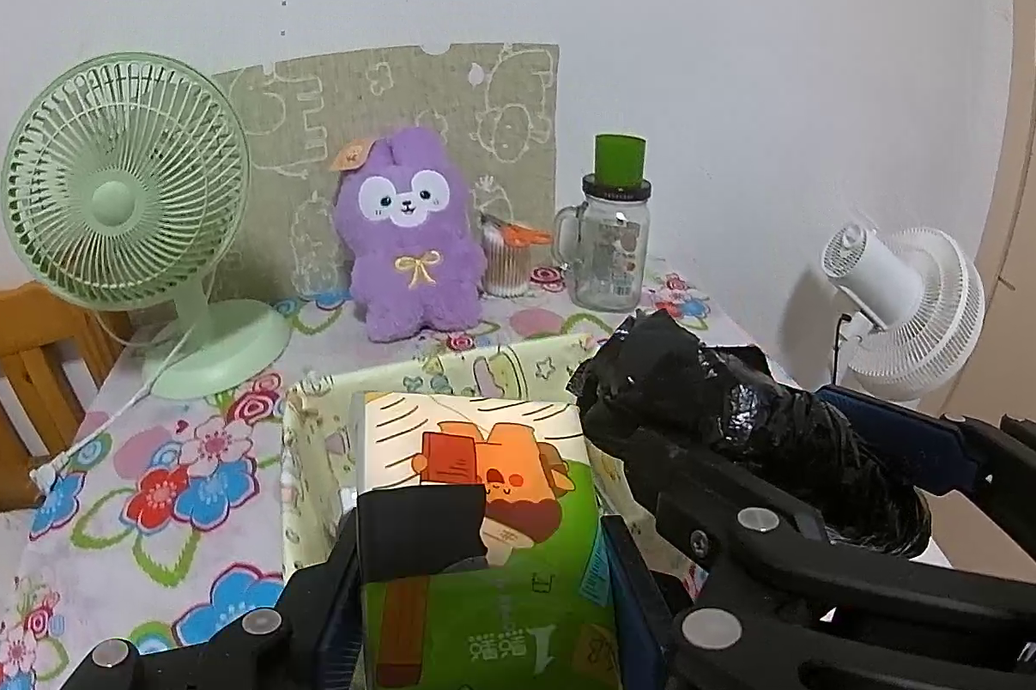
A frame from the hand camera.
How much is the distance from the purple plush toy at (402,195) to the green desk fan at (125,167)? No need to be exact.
Around 27 centimeters

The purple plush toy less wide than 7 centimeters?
No

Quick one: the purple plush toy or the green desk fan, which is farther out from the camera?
The purple plush toy

